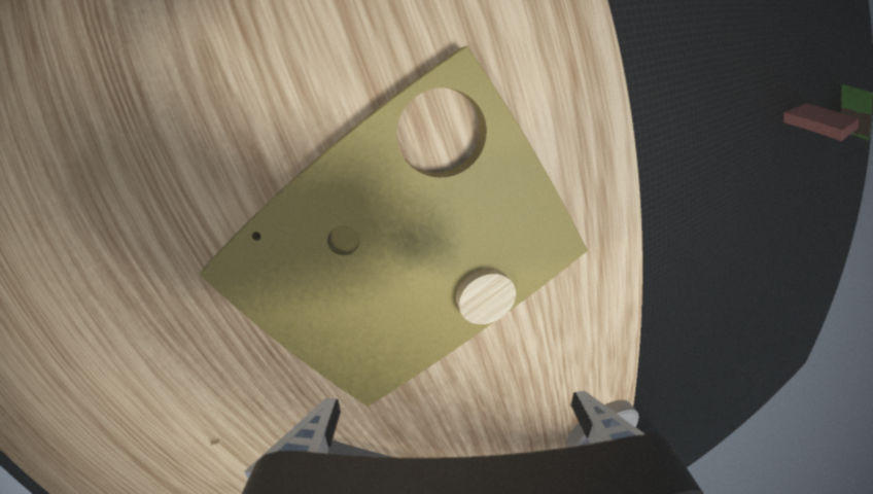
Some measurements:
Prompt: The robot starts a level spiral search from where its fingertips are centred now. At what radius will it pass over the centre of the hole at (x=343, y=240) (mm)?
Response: 53

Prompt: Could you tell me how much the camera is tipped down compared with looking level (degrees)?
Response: 62

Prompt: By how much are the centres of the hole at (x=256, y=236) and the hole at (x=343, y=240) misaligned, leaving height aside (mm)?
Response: 49

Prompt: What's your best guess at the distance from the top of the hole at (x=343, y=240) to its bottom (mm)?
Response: 4

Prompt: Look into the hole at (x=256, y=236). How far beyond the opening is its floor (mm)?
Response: 7

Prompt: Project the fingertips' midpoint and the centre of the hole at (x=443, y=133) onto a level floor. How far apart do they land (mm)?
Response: 91

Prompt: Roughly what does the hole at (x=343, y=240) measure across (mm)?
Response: 18

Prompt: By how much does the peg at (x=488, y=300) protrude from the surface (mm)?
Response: 8

